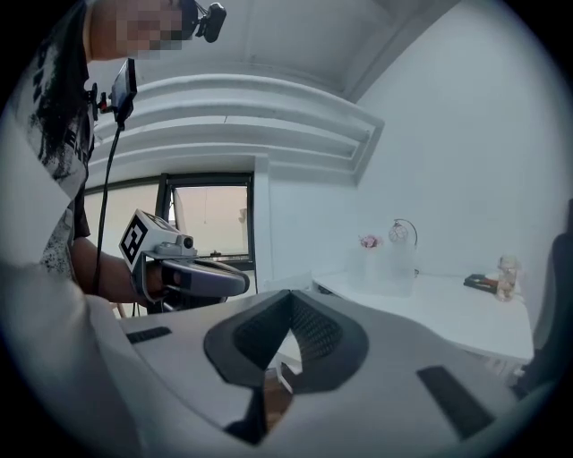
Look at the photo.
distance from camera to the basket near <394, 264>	85.3 cm
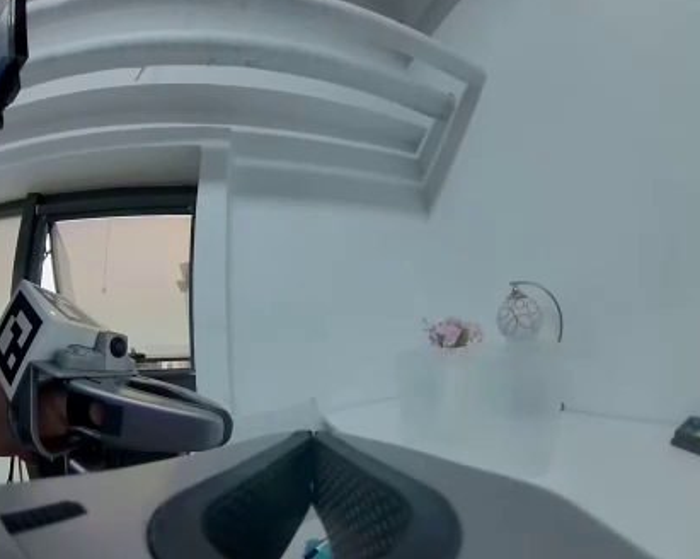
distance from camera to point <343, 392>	90.8 cm
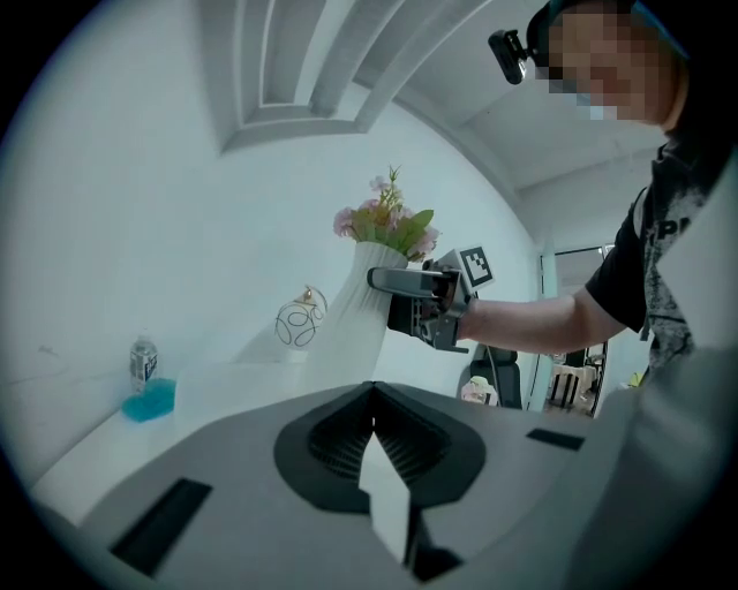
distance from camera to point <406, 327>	27.5 cm
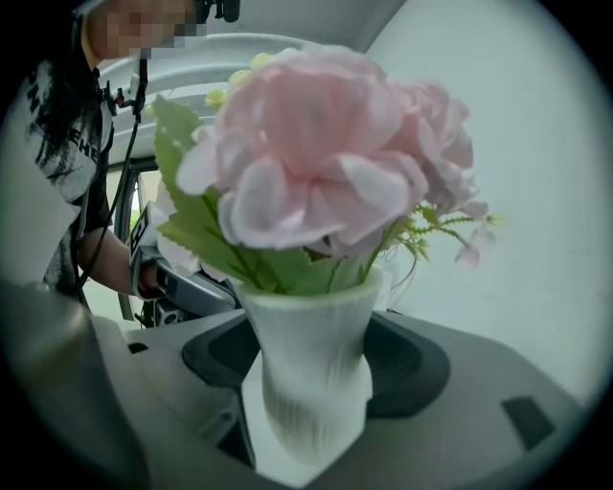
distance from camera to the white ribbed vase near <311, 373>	6.3 cm
